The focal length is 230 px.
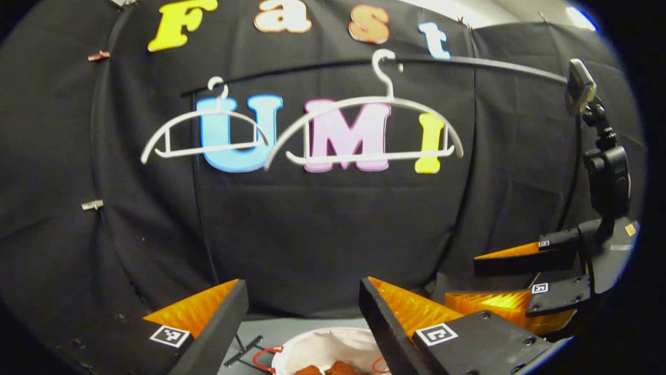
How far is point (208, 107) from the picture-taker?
68.7 centimetres

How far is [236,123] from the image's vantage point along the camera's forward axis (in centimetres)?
73.2

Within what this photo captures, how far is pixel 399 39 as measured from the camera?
80.0 centimetres

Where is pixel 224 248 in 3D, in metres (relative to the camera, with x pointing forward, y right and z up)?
(0.874, -0.456, -0.307)

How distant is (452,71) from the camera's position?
30.74 inches

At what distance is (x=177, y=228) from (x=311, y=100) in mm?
825

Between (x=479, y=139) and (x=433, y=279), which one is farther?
(x=433, y=279)

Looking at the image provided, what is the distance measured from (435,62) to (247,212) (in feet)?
2.674

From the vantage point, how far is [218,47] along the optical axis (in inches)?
24.93

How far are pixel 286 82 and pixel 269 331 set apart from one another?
4.857 feet

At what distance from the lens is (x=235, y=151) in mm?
753

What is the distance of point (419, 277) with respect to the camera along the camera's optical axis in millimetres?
1208

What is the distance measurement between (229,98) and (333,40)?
1.626ft

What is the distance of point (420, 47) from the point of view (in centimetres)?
80.6

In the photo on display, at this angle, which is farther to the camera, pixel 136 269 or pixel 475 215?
pixel 475 215

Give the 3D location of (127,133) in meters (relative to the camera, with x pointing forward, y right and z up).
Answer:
(0.613, -0.807, 0.239)

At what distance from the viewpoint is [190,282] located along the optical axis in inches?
36.00

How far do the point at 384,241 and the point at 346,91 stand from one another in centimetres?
74.6

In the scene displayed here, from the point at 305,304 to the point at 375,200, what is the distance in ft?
2.420

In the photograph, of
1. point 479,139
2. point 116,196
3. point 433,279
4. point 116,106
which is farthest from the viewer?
point 433,279

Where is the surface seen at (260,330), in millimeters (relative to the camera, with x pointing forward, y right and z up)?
(1086, -397, -997)

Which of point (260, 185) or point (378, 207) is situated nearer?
point (260, 185)

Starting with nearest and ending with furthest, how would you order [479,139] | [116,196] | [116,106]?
[116,106] → [116,196] → [479,139]
